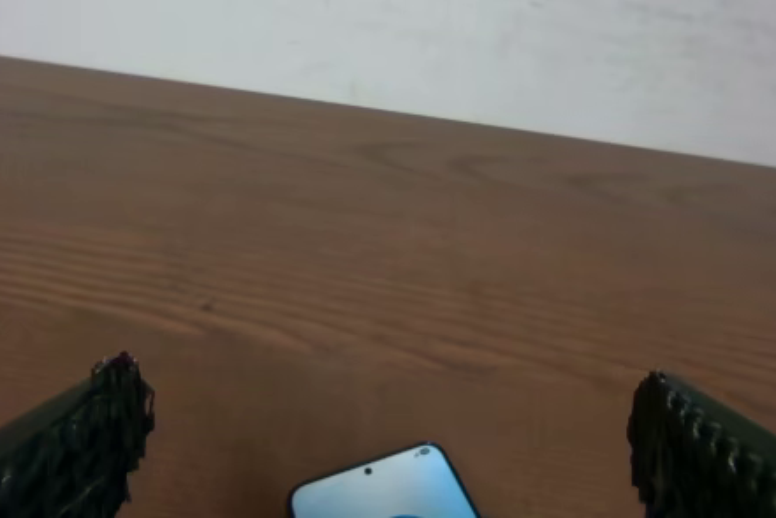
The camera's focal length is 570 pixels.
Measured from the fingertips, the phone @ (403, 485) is 17.9 cm away.
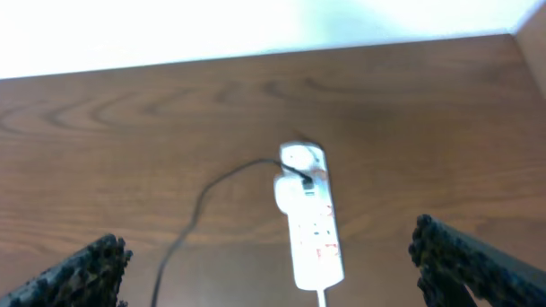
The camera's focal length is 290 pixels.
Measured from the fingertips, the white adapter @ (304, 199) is 31.7 cm away.
